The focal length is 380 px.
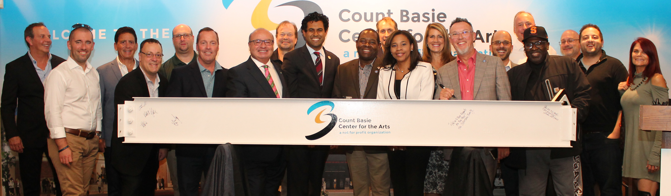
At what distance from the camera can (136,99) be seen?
2631 millimetres

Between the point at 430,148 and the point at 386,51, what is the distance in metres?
0.94

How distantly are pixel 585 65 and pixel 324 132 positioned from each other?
3.06 meters

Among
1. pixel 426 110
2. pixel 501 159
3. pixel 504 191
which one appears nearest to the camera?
pixel 426 110

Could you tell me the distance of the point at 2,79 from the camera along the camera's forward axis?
4.77 metres

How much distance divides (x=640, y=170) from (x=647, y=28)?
2.26m

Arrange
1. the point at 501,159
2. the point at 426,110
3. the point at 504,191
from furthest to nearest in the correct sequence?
the point at 504,191 > the point at 501,159 > the point at 426,110

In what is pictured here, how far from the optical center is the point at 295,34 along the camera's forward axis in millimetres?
4629

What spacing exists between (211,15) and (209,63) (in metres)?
1.61

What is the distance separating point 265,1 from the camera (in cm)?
486

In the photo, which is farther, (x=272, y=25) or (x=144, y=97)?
(x=272, y=25)

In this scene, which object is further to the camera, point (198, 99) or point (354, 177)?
point (354, 177)

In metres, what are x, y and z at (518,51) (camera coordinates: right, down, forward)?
(2.39, -0.61, 4.91)

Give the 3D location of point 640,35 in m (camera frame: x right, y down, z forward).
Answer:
(3.88, -0.80, 4.77)

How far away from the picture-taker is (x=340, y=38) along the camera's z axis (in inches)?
192

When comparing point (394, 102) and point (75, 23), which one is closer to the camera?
point (394, 102)

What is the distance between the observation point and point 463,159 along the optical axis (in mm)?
2410

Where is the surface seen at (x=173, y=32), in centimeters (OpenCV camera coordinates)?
(-197, -80, 457)

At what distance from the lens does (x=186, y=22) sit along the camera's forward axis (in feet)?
15.9

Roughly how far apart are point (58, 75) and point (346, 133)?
9.03 ft

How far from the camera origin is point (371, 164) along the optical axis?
343cm

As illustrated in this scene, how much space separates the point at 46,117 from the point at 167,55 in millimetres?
1617

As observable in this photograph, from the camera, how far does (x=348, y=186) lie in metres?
4.90
